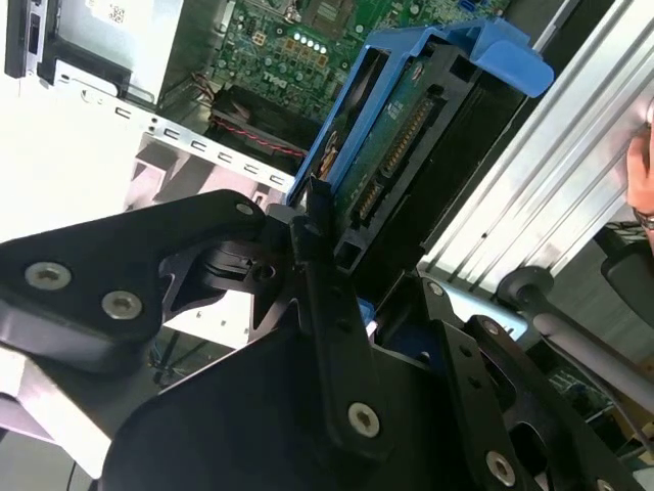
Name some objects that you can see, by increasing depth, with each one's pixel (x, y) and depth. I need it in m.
1. green circuit board: [409, 104]; 0.115 m
2. green circuit board: [298, 57]; 0.424 m

